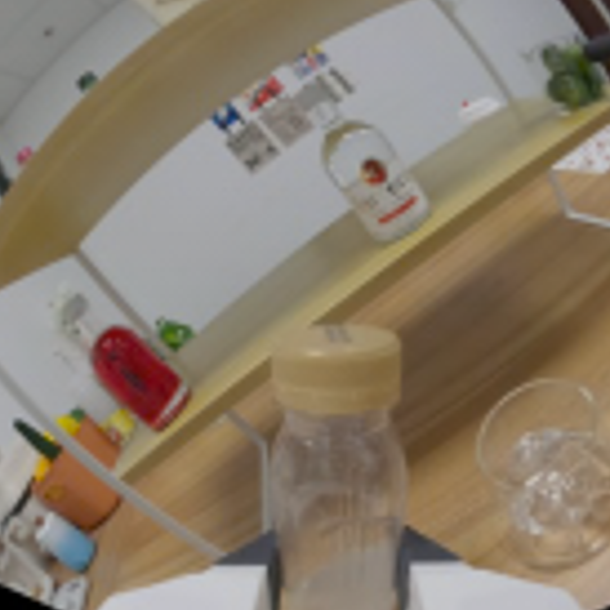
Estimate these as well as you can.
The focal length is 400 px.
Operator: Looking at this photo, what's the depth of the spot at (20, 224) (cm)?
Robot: ~19 centimeters.
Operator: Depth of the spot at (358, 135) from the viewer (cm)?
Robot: ~19 centimeters.
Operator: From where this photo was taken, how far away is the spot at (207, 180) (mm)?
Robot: ~1908 millimeters.
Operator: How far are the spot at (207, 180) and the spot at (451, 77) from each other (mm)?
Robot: ~1472 millimeters.
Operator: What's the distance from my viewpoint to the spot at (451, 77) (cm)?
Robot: ~182 centimeters.
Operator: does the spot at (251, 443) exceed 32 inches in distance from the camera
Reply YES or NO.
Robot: NO.
